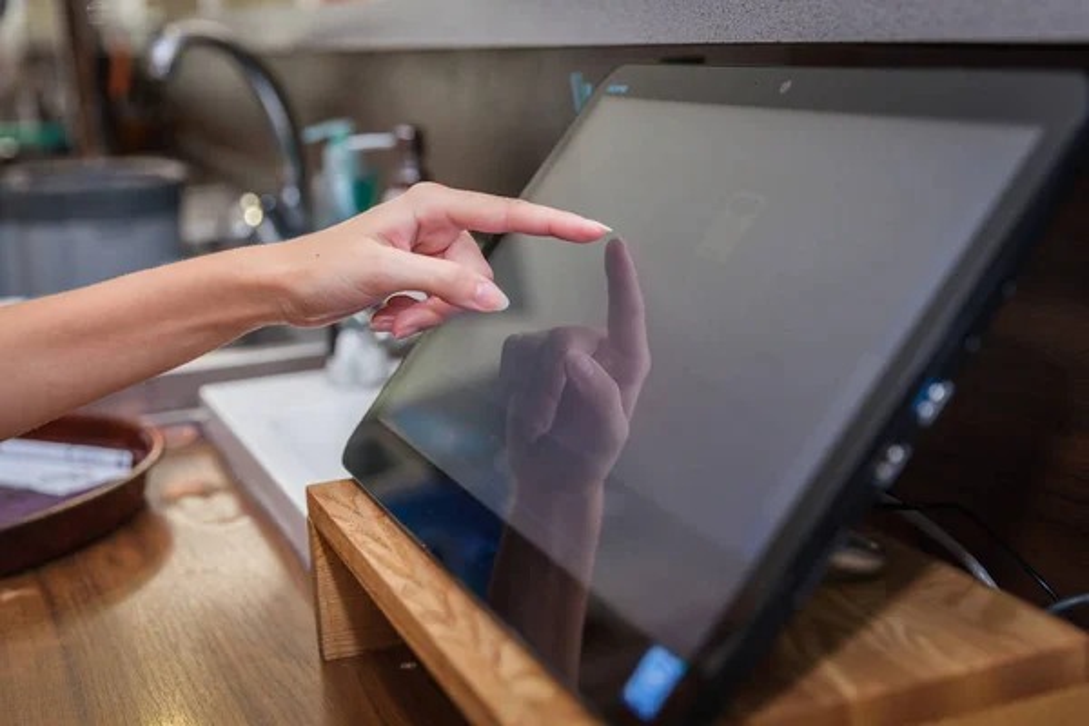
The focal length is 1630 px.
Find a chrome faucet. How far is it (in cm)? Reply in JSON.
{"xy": [271, 102], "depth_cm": 142.3}
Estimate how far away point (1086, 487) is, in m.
0.758
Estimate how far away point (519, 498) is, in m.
0.720
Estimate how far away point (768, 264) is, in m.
0.701
